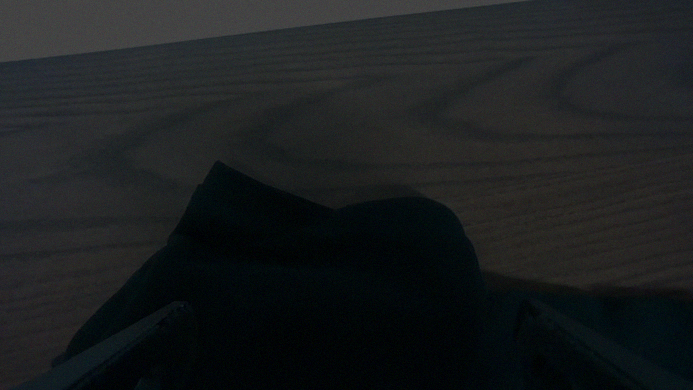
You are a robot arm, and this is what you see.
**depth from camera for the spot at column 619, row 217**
8 in.

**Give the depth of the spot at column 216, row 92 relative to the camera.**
9 in.

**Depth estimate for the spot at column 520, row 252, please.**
7 in.

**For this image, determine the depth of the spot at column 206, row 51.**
10 in.

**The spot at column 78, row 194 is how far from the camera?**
8 in.

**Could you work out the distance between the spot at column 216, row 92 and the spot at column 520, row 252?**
8 in.

